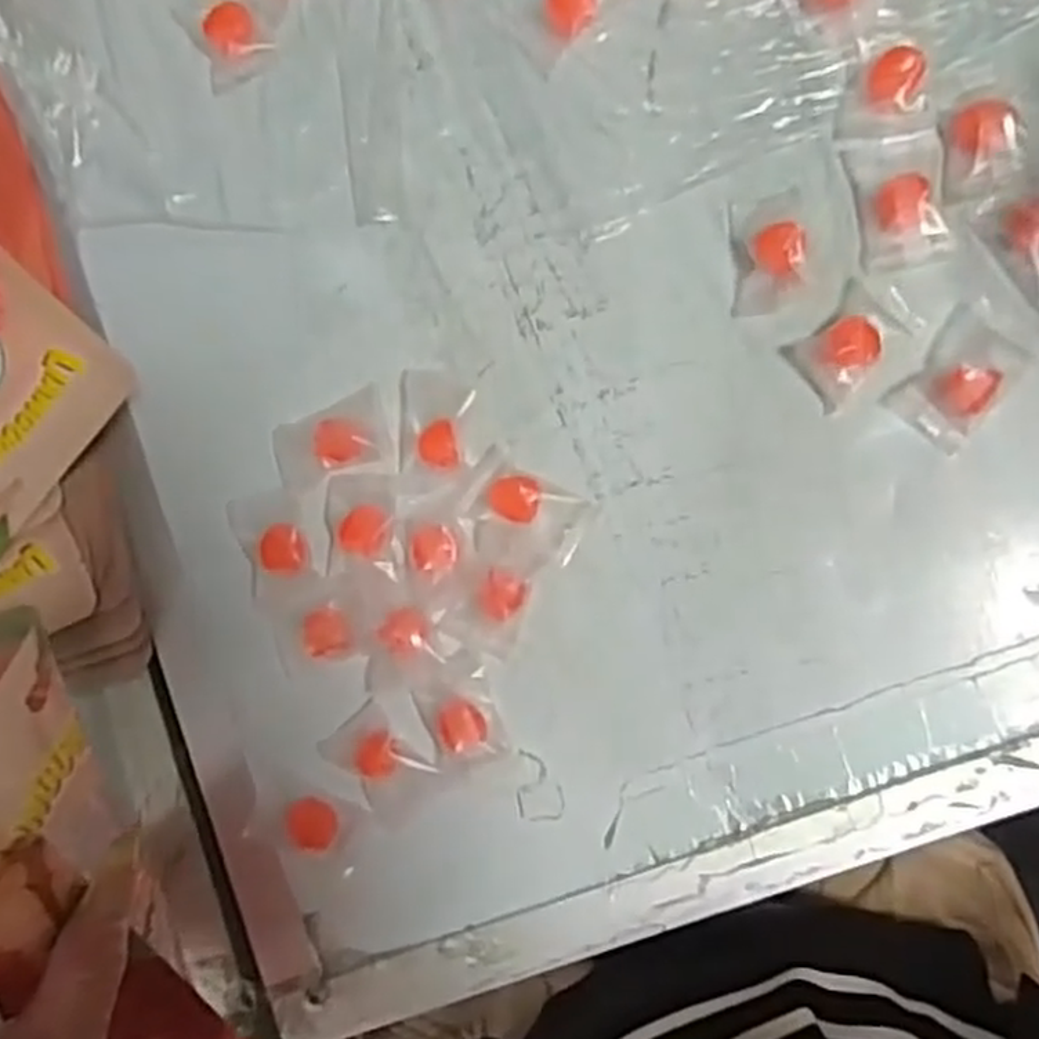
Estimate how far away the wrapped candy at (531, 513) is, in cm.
39.1
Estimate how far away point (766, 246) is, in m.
0.372
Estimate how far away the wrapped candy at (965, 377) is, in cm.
36.4
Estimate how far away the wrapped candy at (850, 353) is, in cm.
37.4
